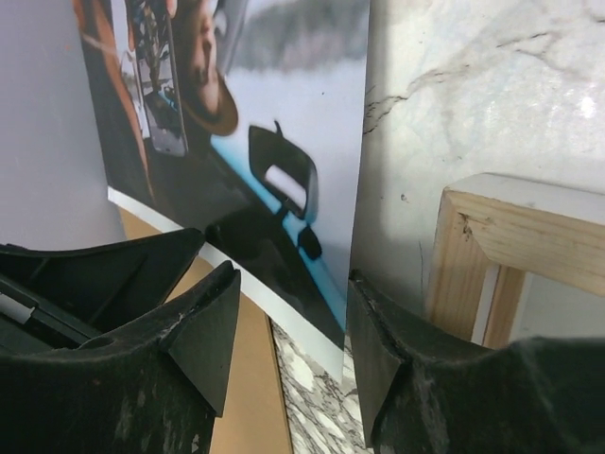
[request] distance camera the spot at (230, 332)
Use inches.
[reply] Depth: 5.1 in.
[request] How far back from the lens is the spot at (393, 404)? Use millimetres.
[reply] It's about 65 mm away.
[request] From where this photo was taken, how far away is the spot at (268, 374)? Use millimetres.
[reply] Around 245 mm.
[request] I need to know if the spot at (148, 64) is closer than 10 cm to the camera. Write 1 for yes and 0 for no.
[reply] 0
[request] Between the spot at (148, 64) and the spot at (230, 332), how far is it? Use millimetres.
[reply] roughly 216 mm
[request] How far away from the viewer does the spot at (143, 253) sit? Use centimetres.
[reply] I'd say 21.9 cm.
